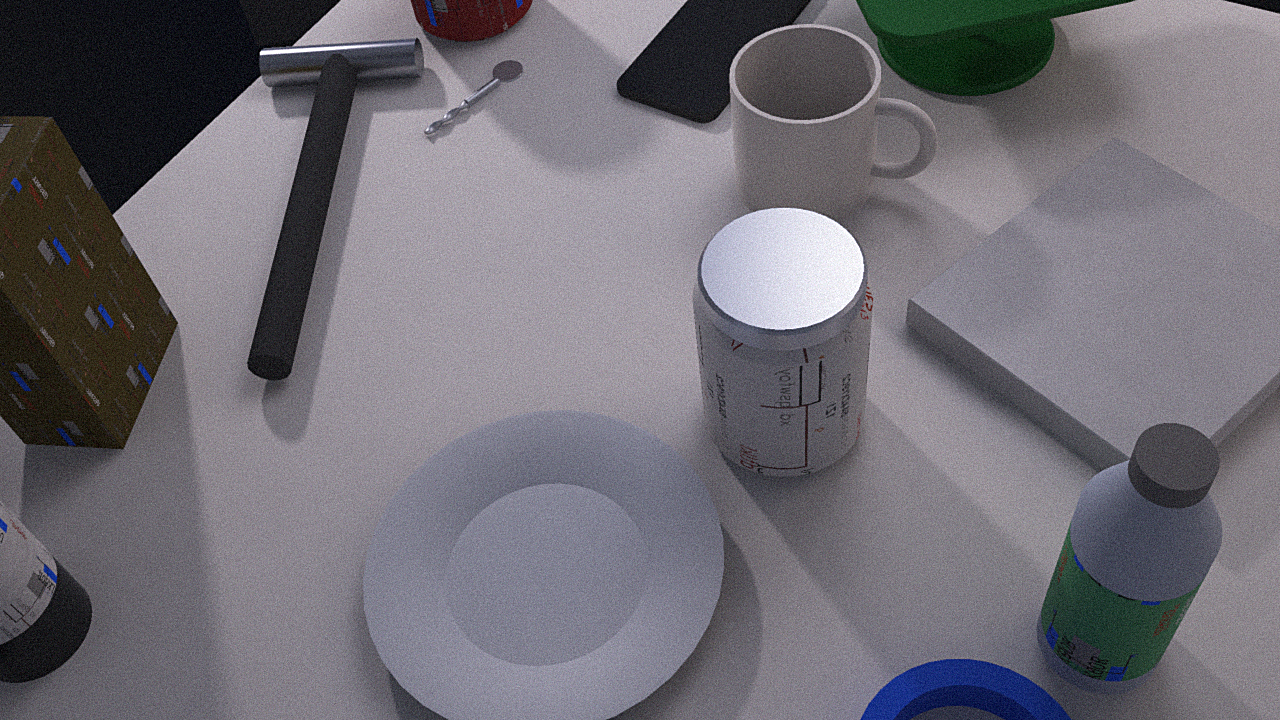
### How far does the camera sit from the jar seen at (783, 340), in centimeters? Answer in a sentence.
The depth is 57.8 centimetres.

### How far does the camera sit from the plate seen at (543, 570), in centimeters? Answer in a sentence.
The depth is 64.7 centimetres.

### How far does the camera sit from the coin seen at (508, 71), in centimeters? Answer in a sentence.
The depth is 88.9 centimetres.

